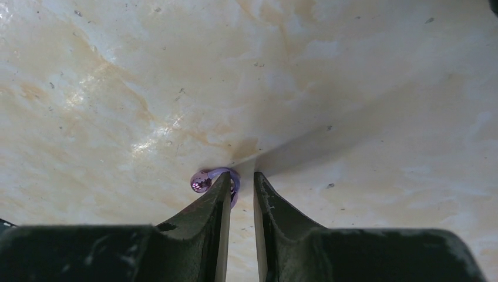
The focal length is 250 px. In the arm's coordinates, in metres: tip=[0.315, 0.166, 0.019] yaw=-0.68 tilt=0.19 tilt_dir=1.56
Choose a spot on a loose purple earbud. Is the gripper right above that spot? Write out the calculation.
Loose purple earbud: at (202, 181)
Where the gripper would land: (243, 172)
Offset right in the picture ≈ -0.025 m
Offset up in the picture ≈ -0.009 m
Picture right, in the arm's axes = (cos(yaw), sin(yaw)) = (cos(-0.68), sin(-0.68)) = (0.778, -0.629)
Picture up, in the arm's axes = (-sin(yaw), cos(yaw)) = (0.629, 0.778)
Move = offset right × picture right + offset up × picture up = -0.025 × (0.778, -0.629) + (-0.009) × (0.629, 0.778) = (-0.025, 0.009) m
Target = tip + move = (0.315, 0.166) + (-0.025, 0.009) = (0.290, 0.175) m
Distance to move = √((-0.025)² + 0.009²) = 0.027 m
Lined up (within 0.02 m)? 0.027 ≥ 0.02, so no
